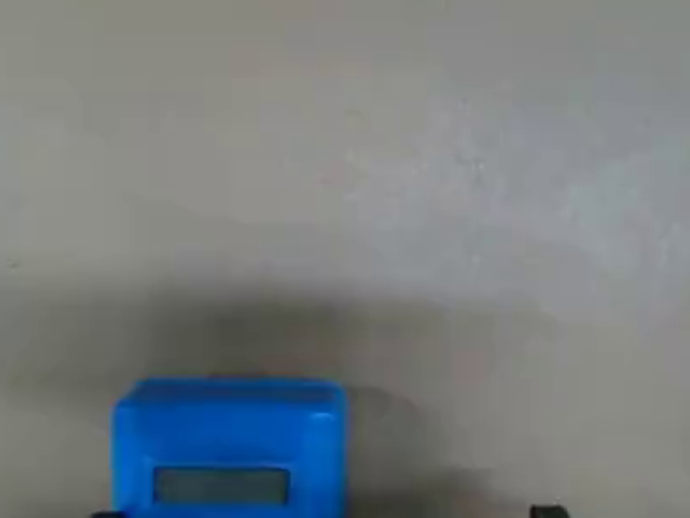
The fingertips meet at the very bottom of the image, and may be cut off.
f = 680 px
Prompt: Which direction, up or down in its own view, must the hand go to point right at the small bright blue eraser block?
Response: up

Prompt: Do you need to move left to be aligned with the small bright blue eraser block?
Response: yes

